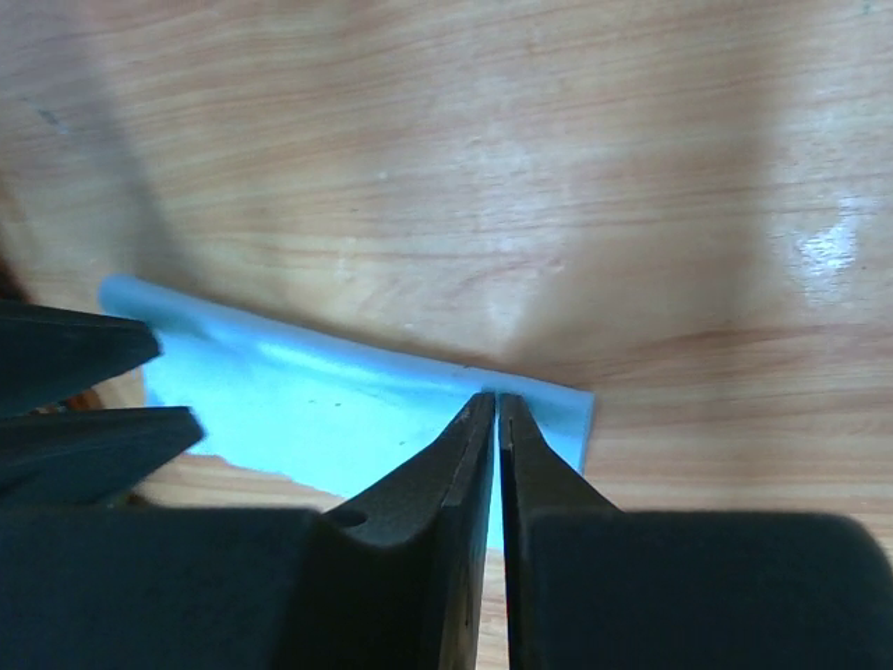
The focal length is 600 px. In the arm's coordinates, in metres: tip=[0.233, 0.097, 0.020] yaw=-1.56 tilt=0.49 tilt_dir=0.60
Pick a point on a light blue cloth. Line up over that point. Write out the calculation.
Light blue cloth: pixel (323, 408)
Going straight down, the gripper lands at: (505, 395)
Gap right in the picture ≈ -0.055 m
Gap up in the picture ≈ -0.013 m
Picture right, in the arm's axes = (cos(yaw), sin(yaw)) = (cos(-1.56), sin(-1.56)) = (0.011, -1.000)
Picture up, in the arm's axes = (-sin(yaw), cos(yaw)) = (1.000, 0.011)
Move = gap right × picture right + gap up × picture up = -0.055 × (0.011, -1.000) + (-0.013) × (1.000, 0.011) = (-0.014, 0.055) m
New position = tip + move = (0.233, 0.097) + (-0.014, 0.055) = (0.219, 0.152) m
Length of the move = √((-0.014)² + 0.055²) = 0.057 m
Lined up already (within 0.02 m)? 0.057 ≥ 0.02, so no
